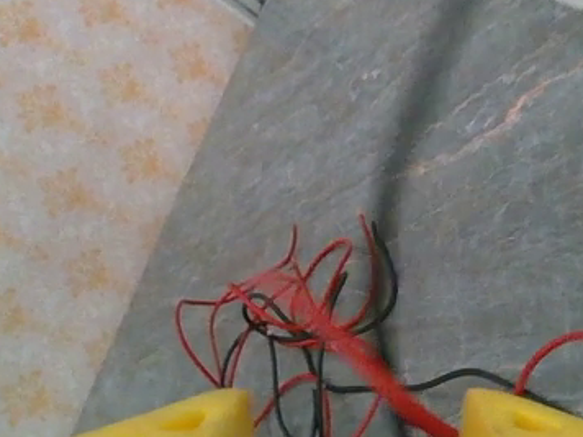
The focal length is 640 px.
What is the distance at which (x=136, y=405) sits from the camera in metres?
0.575

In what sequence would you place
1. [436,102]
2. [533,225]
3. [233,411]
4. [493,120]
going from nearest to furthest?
[233,411], [533,225], [493,120], [436,102]

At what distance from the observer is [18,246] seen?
0.712m

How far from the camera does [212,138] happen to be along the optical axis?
28.23 inches

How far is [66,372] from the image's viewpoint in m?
0.737

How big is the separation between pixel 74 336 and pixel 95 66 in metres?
0.306

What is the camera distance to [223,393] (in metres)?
0.090

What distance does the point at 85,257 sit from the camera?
74.8cm

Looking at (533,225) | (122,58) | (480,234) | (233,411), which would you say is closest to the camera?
(233,411)

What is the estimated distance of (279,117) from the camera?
60.3 cm

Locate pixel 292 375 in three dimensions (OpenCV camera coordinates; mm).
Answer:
(1, 99, 415)

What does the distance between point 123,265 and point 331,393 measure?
450mm

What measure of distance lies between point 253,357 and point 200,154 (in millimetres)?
320

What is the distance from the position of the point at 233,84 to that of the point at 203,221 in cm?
19.3

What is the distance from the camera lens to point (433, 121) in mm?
411

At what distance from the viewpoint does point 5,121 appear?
0.706 metres

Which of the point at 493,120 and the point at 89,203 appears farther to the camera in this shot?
the point at 89,203

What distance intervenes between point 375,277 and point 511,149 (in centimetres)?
11.1

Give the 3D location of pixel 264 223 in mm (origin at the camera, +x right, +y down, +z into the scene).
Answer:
(-21, 4, 536)

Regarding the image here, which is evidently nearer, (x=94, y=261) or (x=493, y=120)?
(x=493, y=120)

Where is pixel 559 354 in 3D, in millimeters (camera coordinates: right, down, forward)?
(116, 59, 269)

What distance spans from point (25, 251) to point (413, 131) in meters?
0.475

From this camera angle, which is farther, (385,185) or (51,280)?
(51,280)
